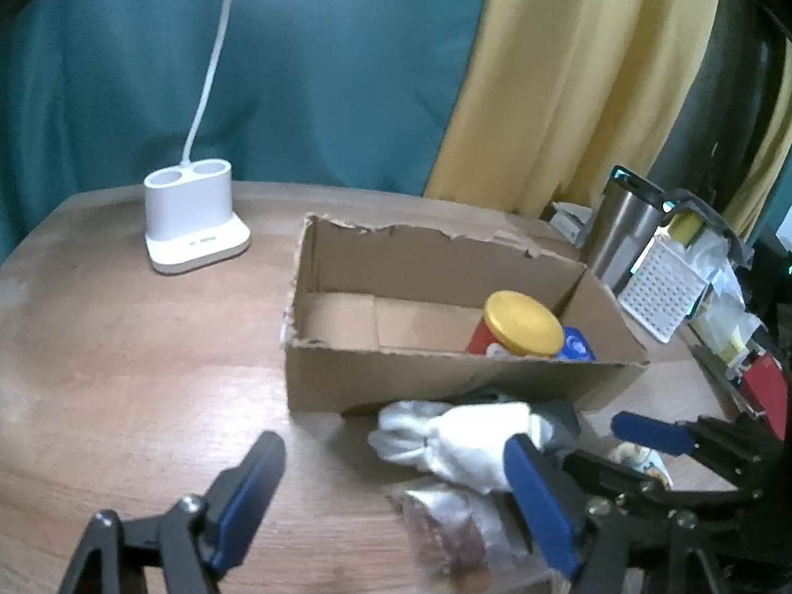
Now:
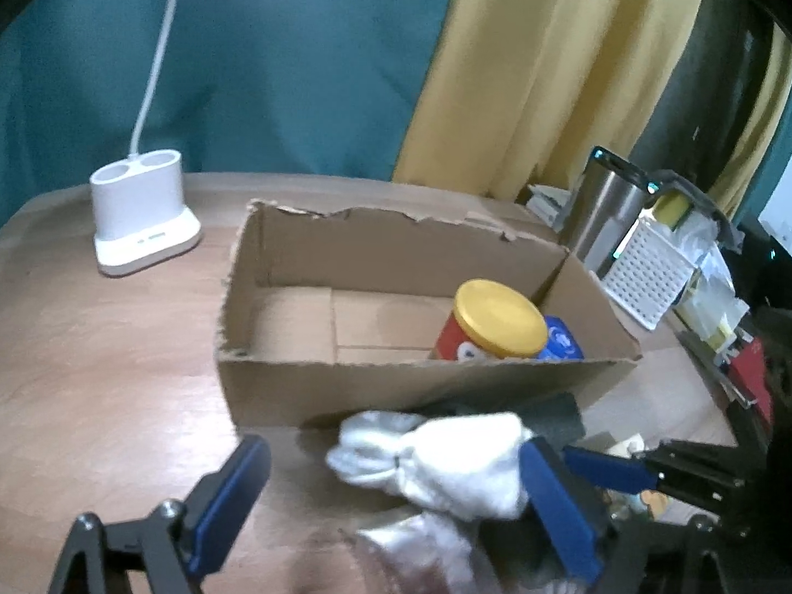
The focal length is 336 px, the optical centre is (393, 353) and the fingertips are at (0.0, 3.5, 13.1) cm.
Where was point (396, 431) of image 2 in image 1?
[426, 416]
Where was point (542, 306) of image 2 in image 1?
[561, 317]
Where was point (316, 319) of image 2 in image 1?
[360, 322]
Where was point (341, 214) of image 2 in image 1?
[386, 230]
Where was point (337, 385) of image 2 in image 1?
[382, 375]
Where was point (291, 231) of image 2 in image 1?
[341, 243]
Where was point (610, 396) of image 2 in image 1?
[621, 400]
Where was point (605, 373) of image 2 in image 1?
[614, 376]
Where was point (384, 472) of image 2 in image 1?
[415, 451]
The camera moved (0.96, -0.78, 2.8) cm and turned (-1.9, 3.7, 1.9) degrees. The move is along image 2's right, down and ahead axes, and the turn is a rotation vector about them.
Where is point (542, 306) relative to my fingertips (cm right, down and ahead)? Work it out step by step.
Match in image 1: (561, 317)
Lens distortion: too large to triangulate
Depth by eye ≈ 29.3 cm
Right of the camera ≈ 14.0 cm
Down from the camera ≈ -4.4 cm
Offset = (right, down, depth) − fingertips = (14.0, -4.4, 29.3) − (0.0, 3.5, 13.1) = (14.0, -7.9, 16.2) cm
Would the fingertips close on that exact spot? no
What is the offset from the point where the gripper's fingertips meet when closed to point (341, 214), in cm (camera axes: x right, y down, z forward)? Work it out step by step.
Match in image 1: (386, 230)
Lens distortion: too large to triangulate
Depth by eye ≈ 20.0 cm
Right of the camera ≈ -3.3 cm
Down from the camera ≈ -8.8 cm
Offset = (right, down, depth) − fingertips = (-3.3, -8.8, 20.0) − (0.0, 3.5, 13.1) = (-3.3, -12.3, 6.9) cm
Would the fingertips close on that exact spot? no
